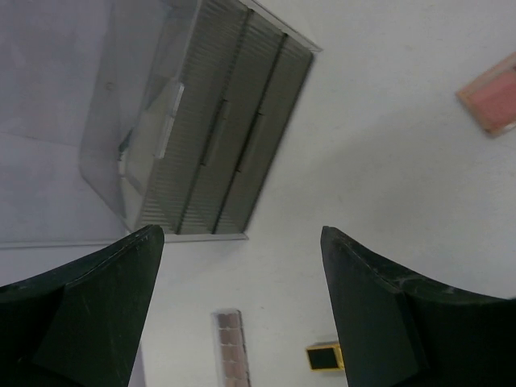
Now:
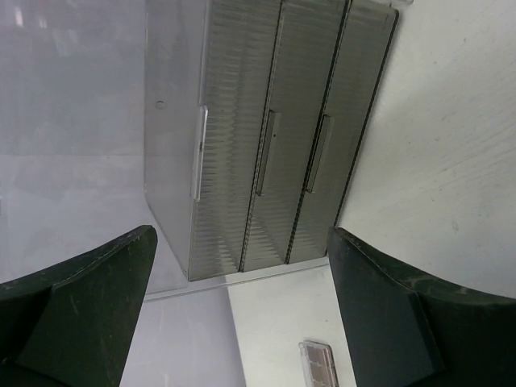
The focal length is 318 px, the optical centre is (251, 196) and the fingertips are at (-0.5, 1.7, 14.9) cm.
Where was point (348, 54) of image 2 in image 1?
[280, 73]
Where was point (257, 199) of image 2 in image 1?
[202, 170]
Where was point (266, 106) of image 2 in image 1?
[221, 96]
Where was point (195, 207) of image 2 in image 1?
[156, 166]
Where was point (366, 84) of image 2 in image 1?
[288, 97]
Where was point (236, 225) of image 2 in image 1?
[182, 189]
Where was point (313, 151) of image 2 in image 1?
[247, 140]
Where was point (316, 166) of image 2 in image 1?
[248, 152]
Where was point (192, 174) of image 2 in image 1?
[159, 136]
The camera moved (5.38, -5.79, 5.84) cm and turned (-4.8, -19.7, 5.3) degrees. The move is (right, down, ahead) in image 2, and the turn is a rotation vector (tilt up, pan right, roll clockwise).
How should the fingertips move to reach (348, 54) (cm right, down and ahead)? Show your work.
Match in image 1: (280, 73)
Lens distortion: small
Corrected for the turn = (280, 73) rotated by (4.8, 19.7, -5.3) degrees = (387, 20)
Parallax in x = 387 - 348 = 39 px
Pixels from centre = 387 - 251 = 136 px
Depth = (focal length · move right - pixels from centre · move ahead) / parallax = (318 · 5.38 - 136 · 5.84) / 39 = (1710.84 - 794.24) / 39 = 916.6 / 39 = 23.5 cm
Right of the camera = (x - centre x) · depth / focal length = (348 - 251) · 23.5 / 318 = 7.2 cm
Down from the camera = (y - centre y) · depth / focal length = (54 - 196) · 23.5 / 318 = -10.5 cm
From the fingertips = (right, down, depth) - fingertips = (7.2, -10.5, 23.5) - (-0.5, 1.7, 14.9) = (7.7, -12.2, 8.6) cm
Is that point where the fingertips would close? no
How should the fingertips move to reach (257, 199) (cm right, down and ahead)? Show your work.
Match in image 1: (202, 170)
Lens distortion: small
Corrected for the turn = (202, 170) rotated by (4.8, 19.7, -5.3) degrees = (309, 142)
Parallax in y = 142 - 199 = -57 px
Pixels from centre = 142 - 196 = -54 px
Depth = (focal length · move down - pixels from centre · move ahead) / parallax = (318 · (-5.79) - (-54) · 5.84) / (-57) = (-1841.22 - (-315.36)) / (-57) = -1525.86 / (-57) = 26.8 cm
Right of the camera = (x - centre x) · depth / focal length = (257 - 251) · 26.8 / 318 = 0.5 cm
Down from the camera = (y - centre y) · depth / focal length = (199 - 196) · 26.8 / 318 = 0.3 cm
From the fingertips = (right, down, depth) - fingertips = (0.5, 0.3, 26.8) - (-0.5, 1.7, 14.9) = (1.0, -1.4, 11.9) cm
Is that point where the fingertips would close? no
